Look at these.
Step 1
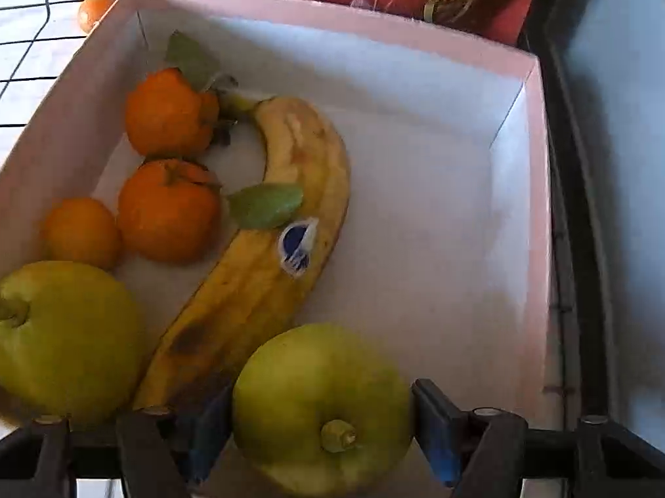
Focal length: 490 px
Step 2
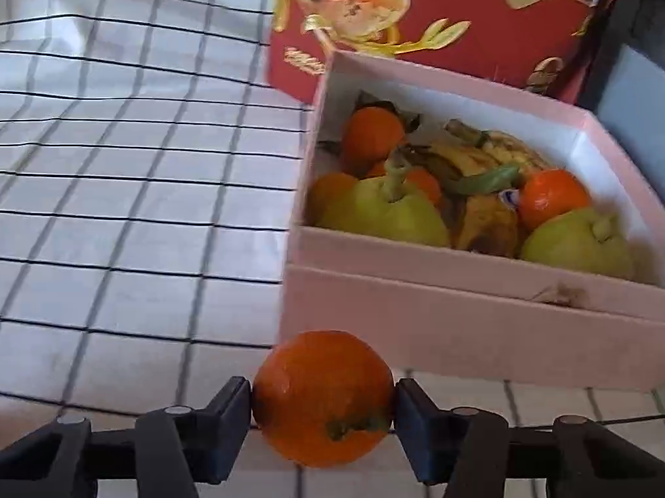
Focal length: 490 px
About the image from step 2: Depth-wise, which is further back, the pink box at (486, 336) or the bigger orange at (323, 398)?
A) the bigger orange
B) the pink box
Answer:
B) the pink box
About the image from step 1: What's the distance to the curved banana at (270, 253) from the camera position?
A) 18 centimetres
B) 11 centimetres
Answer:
A) 18 centimetres
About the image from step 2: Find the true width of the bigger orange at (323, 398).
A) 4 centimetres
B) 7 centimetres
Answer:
A) 4 centimetres
